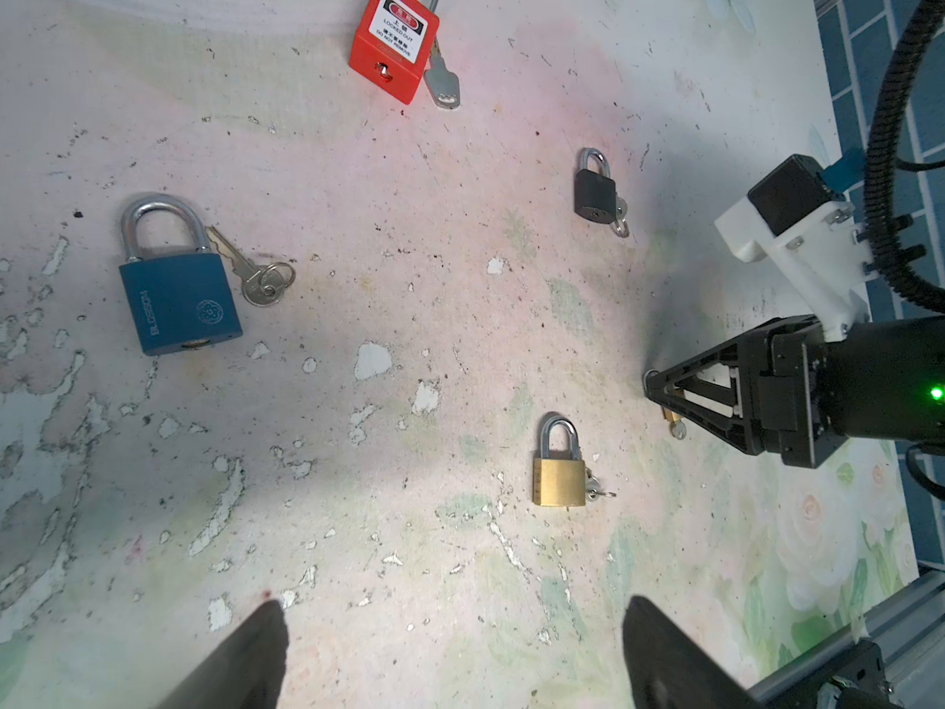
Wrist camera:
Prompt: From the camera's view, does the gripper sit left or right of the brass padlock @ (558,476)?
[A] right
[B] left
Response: B

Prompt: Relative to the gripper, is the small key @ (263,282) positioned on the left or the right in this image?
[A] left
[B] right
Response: A

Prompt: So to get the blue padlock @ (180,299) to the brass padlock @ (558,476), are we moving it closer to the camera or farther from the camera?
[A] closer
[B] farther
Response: B

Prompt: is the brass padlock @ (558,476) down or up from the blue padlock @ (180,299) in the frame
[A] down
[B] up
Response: A

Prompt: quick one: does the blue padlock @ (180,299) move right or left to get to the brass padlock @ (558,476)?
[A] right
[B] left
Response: A

